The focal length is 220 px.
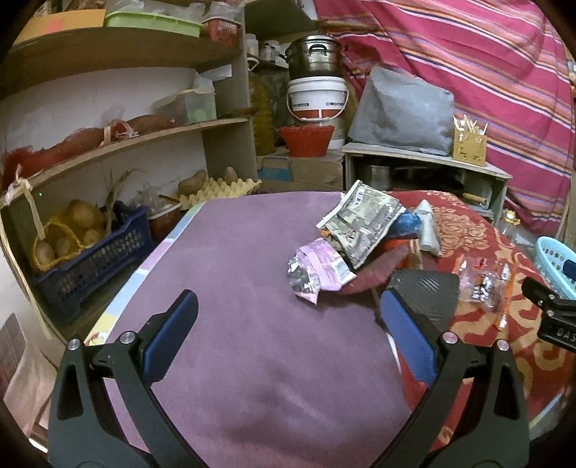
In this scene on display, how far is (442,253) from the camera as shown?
28.9cm

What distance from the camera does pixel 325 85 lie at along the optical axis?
0.856 meters

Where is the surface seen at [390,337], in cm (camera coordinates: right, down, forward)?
(10.1, 10.7, 18.4)

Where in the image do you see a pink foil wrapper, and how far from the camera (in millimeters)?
[319,272], 232 millimeters

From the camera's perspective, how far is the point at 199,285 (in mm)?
277

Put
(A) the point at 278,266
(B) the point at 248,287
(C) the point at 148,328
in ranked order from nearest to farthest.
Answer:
(C) the point at 148,328
(B) the point at 248,287
(A) the point at 278,266

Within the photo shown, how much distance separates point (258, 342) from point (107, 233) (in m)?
0.526

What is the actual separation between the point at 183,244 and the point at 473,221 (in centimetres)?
59.3

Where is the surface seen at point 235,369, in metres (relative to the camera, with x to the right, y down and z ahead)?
(-0.048, 0.127, 0.169)

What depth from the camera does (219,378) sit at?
159 millimetres

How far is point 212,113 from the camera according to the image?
67.0 cm

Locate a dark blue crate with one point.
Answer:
(90,263)

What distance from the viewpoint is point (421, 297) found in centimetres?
16.6

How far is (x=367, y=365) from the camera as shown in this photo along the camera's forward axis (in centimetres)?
16.2

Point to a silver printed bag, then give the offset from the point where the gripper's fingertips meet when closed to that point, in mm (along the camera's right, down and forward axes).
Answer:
[362, 223], offset (88, -41, 125)

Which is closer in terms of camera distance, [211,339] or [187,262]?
[211,339]

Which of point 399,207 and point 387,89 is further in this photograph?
point 387,89

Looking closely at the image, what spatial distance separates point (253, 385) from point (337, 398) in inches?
2.79

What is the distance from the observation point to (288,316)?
0.225m

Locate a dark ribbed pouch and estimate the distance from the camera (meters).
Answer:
(425, 295), 0.166 meters

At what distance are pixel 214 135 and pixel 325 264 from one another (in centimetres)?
84.2
